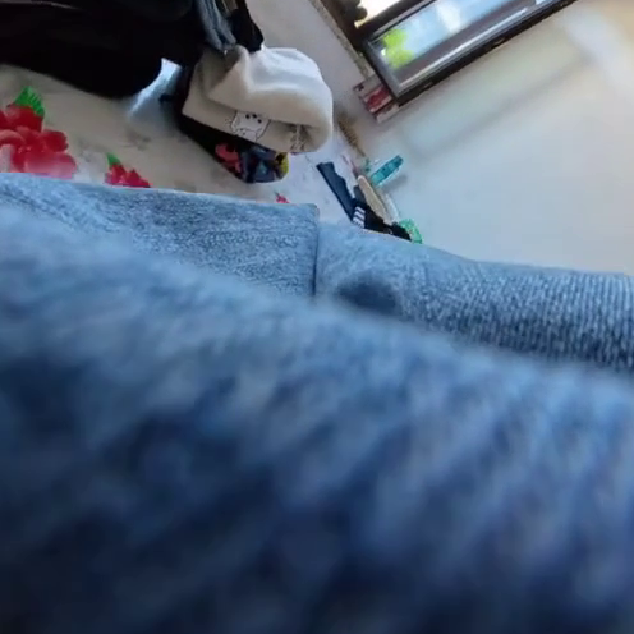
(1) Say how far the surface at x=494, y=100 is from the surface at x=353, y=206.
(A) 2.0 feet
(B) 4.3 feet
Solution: B
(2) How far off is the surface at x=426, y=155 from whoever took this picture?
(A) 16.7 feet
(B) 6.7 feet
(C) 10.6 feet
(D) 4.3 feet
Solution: B
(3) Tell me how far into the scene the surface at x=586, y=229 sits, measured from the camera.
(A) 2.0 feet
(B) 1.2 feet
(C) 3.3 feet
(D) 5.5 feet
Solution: D
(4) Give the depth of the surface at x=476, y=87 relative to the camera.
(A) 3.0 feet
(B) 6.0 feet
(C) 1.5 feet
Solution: B
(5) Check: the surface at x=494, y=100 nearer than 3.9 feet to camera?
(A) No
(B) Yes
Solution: A
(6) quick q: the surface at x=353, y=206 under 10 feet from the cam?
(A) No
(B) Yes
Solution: B
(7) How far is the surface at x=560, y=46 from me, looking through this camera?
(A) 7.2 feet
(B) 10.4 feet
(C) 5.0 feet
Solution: C
